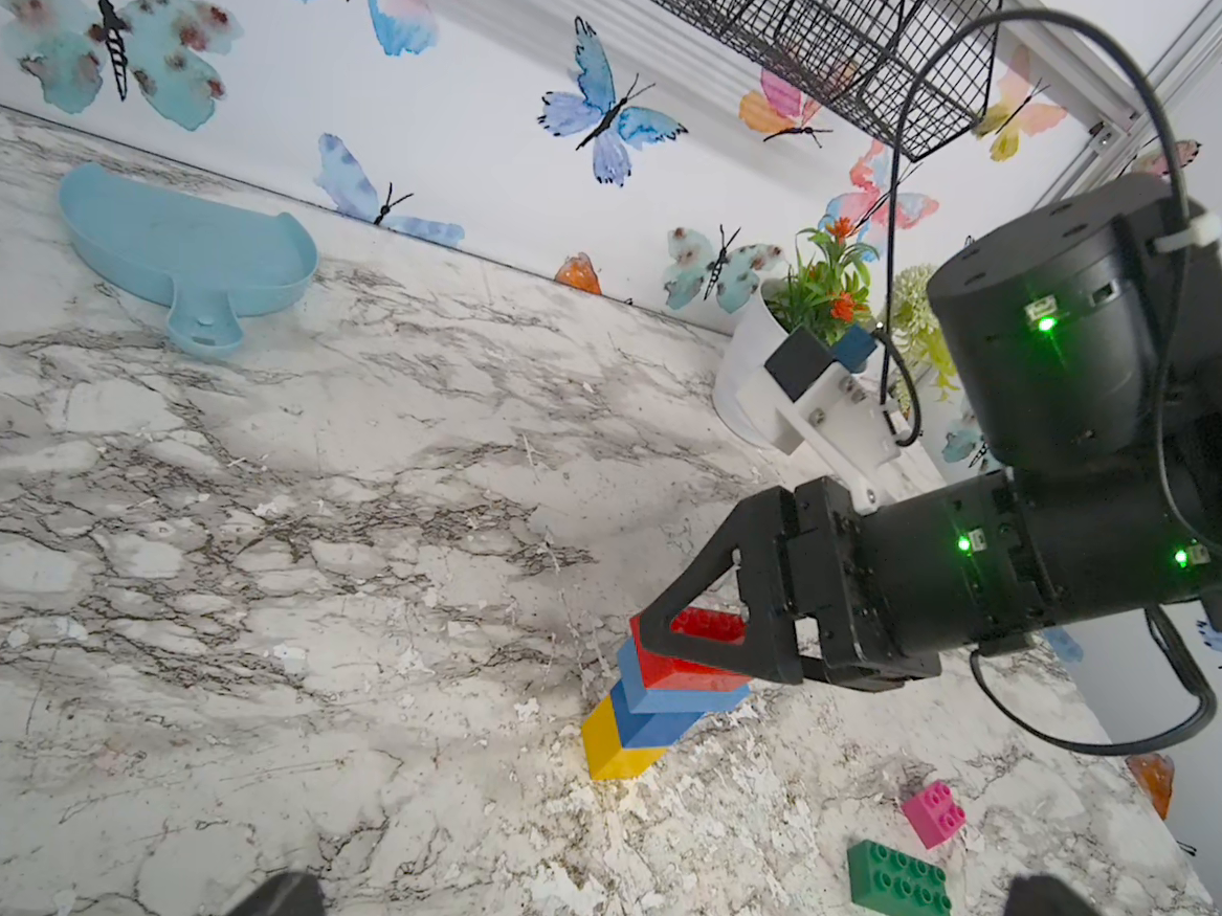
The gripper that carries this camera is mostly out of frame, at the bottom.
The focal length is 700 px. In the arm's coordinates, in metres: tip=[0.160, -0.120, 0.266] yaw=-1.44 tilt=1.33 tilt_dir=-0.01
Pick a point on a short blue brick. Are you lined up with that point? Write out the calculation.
Short blue brick: at (644, 729)
Spot straight below the gripper: below the image
Offset right in the image: about 0.094 m
Offset up in the image: about 0.144 m
Image right, in the arm's axes = (cos(yaw), sin(yaw)) = (cos(-1.44), sin(-1.44)) = (0.130, -0.991)
Image up, in the arm's axes = (-sin(yaw), cos(yaw)) = (0.991, 0.130)
Move = offset right * image right + offset up * image up = 0.094 * (0.130, -0.991) + 0.144 * (0.991, 0.130) = (0.155, -0.074) m
Goal = tip + move = (0.160, -0.120) + (0.155, -0.074) = (0.315, -0.194) m
Length of the move = sqrt(0.155^2 + (-0.074)^2) = 0.172 m
Lined up (within 0.02 m)? 0.172 >= 0.02, so no
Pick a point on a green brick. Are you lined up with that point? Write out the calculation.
Green brick: at (895, 886)
Spot straight below the gripper: below the image
Offset right in the image: about 0.301 m
Offset up in the image: about 0.134 m
Image right, in the arm's axes = (cos(yaw), sin(yaw)) = (cos(-1.44), sin(-1.44)) = (0.130, -0.991)
Image up, in the arm's axes = (-sin(yaw), cos(yaw)) = (0.991, 0.130)
Move = offset right * image right + offset up * image up = 0.301 * (0.130, -0.991) + 0.134 * (0.991, 0.130) = (0.172, -0.281) m
Goal = tip + move = (0.160, -0.120) + (0.172, -0.281) = (0.332, -0.401) m
Length of the move = sqrt(0.172^2 + (-0.281)^2) = 0.329 m
Lined up (within 0.02 m)? 0.329 >= 0.02, so no
